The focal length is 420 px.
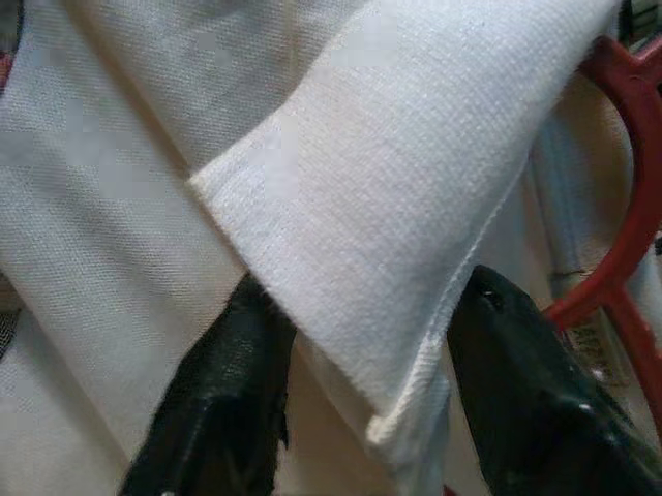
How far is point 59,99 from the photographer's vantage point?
9.5 centimetres

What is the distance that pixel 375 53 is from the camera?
0.07m

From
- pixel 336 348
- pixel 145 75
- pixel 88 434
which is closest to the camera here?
pixel 336 348

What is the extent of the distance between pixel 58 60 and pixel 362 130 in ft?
0.25

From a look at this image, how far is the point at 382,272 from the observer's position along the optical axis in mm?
64

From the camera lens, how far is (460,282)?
0.07 m

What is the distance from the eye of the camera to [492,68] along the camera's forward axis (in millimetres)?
69

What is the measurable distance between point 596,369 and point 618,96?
0.07 m

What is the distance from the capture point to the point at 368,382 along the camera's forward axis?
0.06m

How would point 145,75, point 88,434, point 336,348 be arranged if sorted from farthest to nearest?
1. point 88,434
2. point 145,75
3. point 336,348

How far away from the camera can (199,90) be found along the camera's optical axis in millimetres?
89

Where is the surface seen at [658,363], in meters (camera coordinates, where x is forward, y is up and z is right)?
(0.109, -0.030, 0.086)

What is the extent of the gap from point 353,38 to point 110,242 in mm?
74

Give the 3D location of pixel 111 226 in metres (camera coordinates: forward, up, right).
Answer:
(0.100, 0.005, -0.054)

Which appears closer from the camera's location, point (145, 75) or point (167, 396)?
point (167, 396)

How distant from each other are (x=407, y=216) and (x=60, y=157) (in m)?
0.08

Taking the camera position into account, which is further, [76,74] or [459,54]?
[76,74]

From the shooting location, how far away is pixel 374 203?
2.61 inches

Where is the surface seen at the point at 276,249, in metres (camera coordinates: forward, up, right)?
(0.066, 0.000, -0.009)

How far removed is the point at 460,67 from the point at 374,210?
0.03 meters

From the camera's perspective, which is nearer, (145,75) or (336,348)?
(336,348)

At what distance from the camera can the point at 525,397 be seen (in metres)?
0.06

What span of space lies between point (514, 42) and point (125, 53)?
7.7cm
